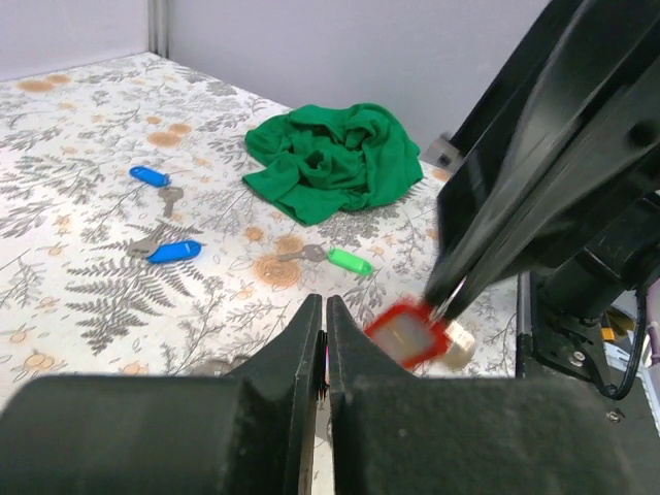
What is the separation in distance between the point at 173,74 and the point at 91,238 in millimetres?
440

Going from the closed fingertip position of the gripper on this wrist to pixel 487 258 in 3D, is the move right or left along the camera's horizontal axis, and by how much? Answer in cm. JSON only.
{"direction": "right", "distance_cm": 4.8}

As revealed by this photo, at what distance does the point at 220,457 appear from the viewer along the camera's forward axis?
30 millimetres

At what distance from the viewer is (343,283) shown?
0.39 meters

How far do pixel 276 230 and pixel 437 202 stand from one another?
0.27m

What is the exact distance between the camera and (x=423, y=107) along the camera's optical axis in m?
0.66

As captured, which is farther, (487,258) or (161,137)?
(161,137)

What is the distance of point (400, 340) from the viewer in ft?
0.42

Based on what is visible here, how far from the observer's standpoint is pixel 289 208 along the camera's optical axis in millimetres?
458

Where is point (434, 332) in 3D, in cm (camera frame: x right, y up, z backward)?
(3.1, -2.4, -12.1)

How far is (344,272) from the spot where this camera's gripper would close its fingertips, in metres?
0.25

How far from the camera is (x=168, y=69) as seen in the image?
688 millimetres

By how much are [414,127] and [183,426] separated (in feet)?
2.32

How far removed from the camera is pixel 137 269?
0.34 meters

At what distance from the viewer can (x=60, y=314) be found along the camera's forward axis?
28.9 cm

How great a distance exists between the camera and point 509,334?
15.31 inches

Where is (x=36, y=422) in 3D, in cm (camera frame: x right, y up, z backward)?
(-2.3, -1.3, -3.2)

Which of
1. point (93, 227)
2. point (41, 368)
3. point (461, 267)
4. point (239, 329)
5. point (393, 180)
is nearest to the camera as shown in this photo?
point (461, 267)

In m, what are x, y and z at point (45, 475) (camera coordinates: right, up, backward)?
(-0.021, -0.016, -0.029)

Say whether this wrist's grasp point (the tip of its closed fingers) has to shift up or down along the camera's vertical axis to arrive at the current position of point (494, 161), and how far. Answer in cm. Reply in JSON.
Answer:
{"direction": "up", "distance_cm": 5.4}

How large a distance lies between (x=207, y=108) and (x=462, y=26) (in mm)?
400

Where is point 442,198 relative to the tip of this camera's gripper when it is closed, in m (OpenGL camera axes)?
(0.051, 0.042, -0.023)

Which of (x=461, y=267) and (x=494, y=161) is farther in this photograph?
(x=494, y=161)

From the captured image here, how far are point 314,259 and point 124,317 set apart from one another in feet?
0.58

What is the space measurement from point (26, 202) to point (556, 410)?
452 mm

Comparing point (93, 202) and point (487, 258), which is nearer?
point (487, 258)

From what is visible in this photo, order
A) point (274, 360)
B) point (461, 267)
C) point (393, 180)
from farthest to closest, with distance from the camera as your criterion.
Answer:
point (393, 180) → point (461, 267) → point (274, 360)
